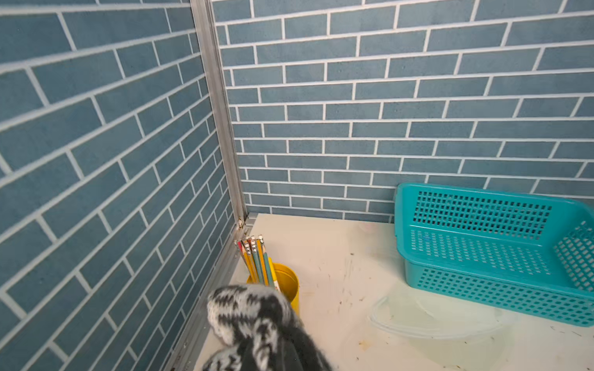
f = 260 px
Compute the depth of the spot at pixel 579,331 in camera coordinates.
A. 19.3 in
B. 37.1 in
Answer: A
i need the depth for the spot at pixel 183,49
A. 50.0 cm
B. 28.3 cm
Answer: A
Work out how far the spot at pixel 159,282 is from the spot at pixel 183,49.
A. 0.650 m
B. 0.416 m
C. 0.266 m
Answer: B
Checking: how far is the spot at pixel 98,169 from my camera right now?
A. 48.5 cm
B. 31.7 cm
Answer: B
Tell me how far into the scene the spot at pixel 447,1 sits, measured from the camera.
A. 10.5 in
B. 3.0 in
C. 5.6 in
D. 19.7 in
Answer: D
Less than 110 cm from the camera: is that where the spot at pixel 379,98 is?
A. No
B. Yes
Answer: B
